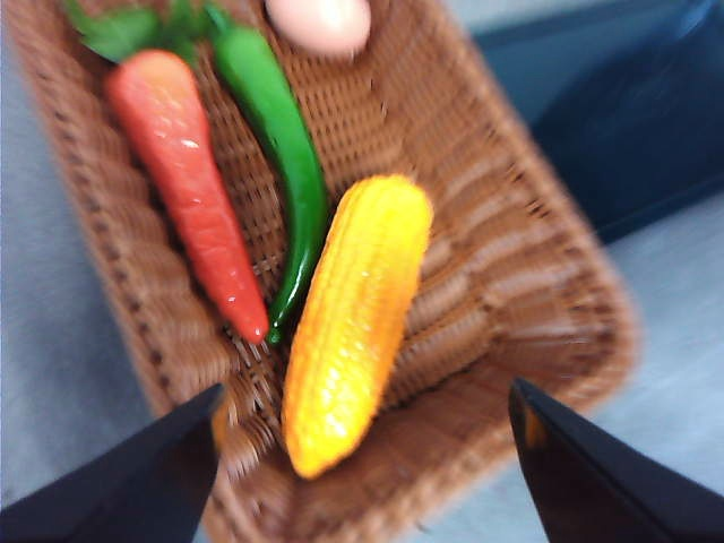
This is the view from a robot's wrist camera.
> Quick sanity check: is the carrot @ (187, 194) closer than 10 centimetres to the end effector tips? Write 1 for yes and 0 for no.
0
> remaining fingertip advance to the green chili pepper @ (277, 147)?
154 millimetres
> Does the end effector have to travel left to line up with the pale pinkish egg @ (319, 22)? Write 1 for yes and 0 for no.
1
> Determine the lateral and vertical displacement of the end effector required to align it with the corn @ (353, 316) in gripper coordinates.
left 8 millimetres, down 23 millimetres
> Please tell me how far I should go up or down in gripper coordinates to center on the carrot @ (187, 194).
up 22 millimetres
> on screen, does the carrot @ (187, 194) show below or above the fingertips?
above
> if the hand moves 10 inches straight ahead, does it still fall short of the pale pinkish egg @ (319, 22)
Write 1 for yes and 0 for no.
0
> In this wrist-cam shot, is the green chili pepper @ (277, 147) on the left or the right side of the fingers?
left
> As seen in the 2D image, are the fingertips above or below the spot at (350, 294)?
below
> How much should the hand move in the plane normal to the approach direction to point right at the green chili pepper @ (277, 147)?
left 47 millimetres, up 40 millimetres
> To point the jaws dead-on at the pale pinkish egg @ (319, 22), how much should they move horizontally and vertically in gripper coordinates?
left 29 millimetres, up 100 millimetres
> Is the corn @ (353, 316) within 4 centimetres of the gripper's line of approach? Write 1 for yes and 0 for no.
1
